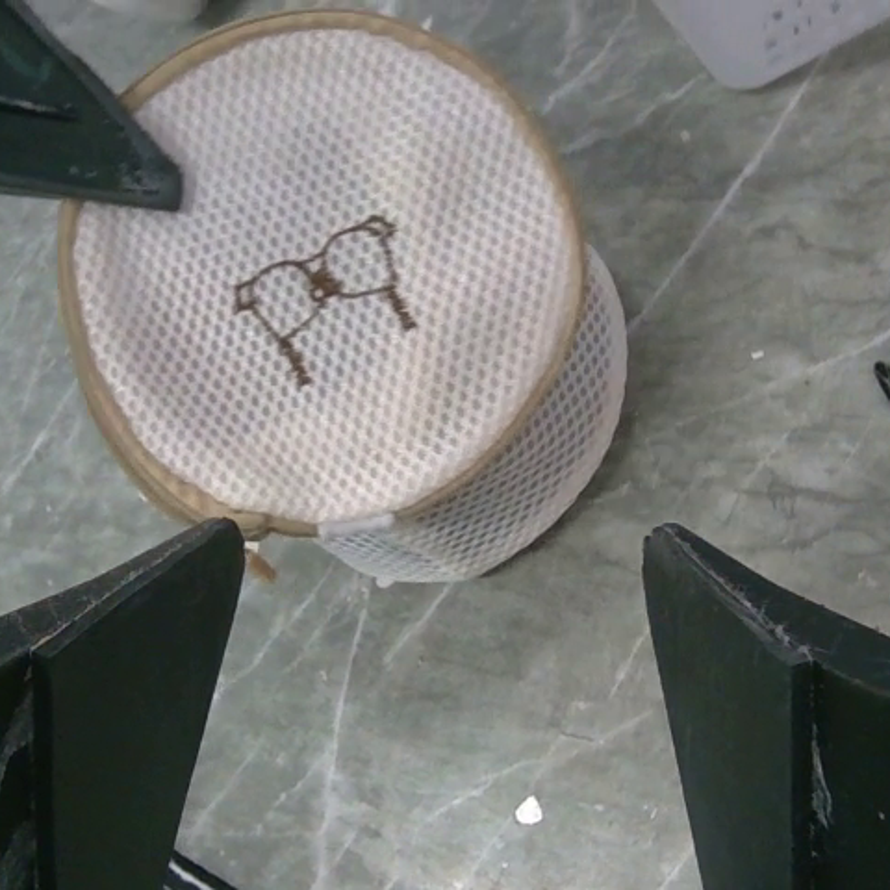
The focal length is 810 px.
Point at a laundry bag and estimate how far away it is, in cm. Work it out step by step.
Position in the image: (345, 329)
Edge pixels: (76, 202), (624, 374)
Span in pixels = sqrt((624 - 76)^2 + (374 - 202)^2) = 574 px
Real span: about 18.7 cm
Distance from the camera = focal length * real span / span in pixels = 810 * 18.7 / 574 = 26.4 cm
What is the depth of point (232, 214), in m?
0.253
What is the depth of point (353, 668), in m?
0.329
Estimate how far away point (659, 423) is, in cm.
30.3
